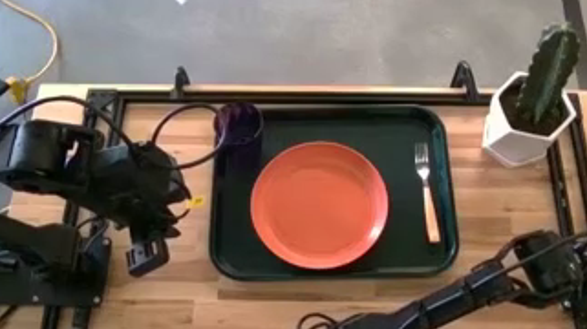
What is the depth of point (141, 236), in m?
0.749
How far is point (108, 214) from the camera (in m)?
0.725
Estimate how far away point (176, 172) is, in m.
0.740
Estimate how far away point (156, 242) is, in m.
0.734
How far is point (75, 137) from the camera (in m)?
0.670
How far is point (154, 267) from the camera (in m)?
0.737
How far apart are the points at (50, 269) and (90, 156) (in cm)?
34.5
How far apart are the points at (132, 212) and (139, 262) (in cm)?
6.4
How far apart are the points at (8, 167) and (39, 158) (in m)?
0.033
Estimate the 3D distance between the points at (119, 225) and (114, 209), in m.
0.049
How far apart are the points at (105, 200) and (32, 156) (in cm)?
10.9
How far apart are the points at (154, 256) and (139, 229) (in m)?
0.053
